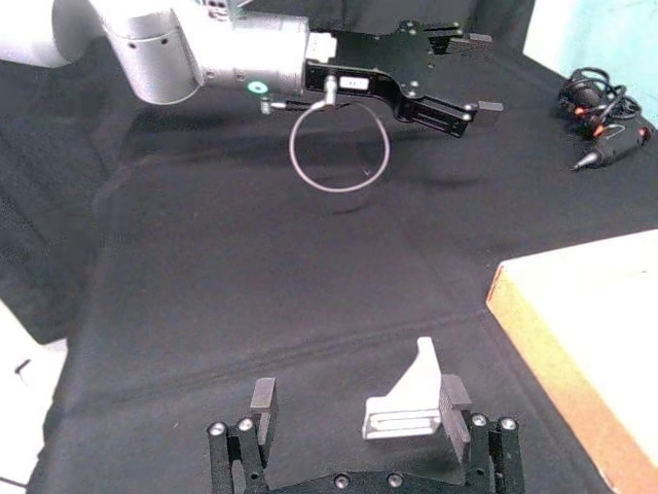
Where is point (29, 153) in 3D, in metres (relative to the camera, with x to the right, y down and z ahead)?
(-0.583, -0.184, 0.782)

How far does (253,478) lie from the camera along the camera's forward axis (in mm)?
118

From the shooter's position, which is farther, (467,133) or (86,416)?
(467,133)

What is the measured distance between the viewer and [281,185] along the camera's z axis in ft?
1.26

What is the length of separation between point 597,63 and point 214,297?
3.088ft

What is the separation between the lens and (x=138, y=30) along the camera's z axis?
270 millimetres

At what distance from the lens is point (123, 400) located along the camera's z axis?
232mm

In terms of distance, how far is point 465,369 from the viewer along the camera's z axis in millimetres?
244

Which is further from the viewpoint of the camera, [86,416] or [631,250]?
[631,250]

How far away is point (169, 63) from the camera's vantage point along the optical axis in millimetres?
293

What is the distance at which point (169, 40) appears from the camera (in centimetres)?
28.1

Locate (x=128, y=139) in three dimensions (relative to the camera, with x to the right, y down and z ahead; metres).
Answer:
(-0.222, -0.121, 0.447)

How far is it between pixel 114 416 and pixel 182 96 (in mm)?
237

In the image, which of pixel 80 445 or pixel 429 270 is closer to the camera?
pixel 80 445

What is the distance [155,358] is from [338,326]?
0.385 feet

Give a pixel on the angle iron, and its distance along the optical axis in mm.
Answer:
[403, 409], 192 mm

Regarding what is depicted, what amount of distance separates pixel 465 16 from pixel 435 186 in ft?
1.77

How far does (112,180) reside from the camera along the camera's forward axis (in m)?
0.39
